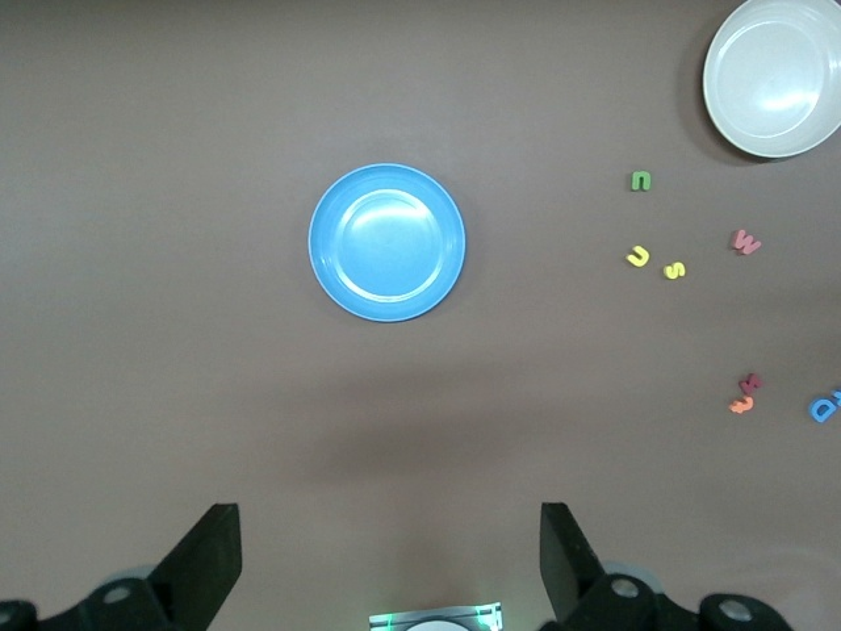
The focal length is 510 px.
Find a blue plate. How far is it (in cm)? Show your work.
Pixel: (386, 229)
Edge pixels: (386, 164), (386, 321)
Apparent size = 321 - 164 = 157 px
Physical size ≈ 19.7 cm
Depth = focal length · physical size / apparent size = 510 · 19.7 / 157 = 64.0 cm
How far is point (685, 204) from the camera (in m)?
0.669
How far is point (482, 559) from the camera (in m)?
0.739
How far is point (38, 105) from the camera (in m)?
0.633
